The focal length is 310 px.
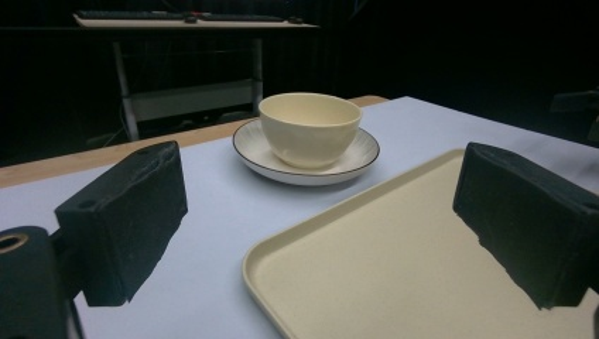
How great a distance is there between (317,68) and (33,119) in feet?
6.61

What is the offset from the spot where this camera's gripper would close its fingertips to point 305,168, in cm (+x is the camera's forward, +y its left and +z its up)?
(26.2, -0.3, -0.4)

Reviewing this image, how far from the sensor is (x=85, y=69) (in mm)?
1433

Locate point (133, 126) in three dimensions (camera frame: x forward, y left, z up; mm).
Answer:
(1556, 847, 221)

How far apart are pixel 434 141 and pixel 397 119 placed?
10.5 centimetres

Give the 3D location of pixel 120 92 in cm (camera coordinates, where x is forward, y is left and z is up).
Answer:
(151.7, 89.1, 38.5)

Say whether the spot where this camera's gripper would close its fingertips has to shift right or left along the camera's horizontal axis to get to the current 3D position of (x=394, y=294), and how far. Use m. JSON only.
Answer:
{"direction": "right", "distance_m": 0.064}

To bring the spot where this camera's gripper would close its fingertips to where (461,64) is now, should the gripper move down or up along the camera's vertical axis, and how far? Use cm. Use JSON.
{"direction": "up", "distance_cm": 30.3}

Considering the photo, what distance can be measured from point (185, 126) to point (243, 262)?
211.2cm

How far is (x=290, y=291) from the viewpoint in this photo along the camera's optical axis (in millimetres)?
219

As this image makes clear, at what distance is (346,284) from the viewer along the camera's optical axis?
227mm

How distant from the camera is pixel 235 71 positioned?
201.9 centimetres

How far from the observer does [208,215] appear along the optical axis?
292mm

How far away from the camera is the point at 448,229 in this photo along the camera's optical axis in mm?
293

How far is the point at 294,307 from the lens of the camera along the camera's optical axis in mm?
207

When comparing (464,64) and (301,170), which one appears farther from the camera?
(464,64)

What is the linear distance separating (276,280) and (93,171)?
26.7 cm

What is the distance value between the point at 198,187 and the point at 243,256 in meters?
0.12

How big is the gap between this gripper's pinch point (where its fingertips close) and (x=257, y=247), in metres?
0.15

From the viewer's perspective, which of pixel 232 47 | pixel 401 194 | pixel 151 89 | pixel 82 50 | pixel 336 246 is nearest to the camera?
pixel 336 246

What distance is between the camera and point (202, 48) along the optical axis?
1837 mm

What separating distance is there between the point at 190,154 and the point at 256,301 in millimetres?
256

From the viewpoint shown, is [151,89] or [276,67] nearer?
[151,89]

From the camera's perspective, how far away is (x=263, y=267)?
0.24 metres

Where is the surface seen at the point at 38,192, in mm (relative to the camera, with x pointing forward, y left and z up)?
(306, 263, -23)

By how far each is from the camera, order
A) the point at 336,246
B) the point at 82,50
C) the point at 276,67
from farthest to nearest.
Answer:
the point at 276,67
the point at 82,50
the point at 336,246

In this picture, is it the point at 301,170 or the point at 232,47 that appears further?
the point at 232,47
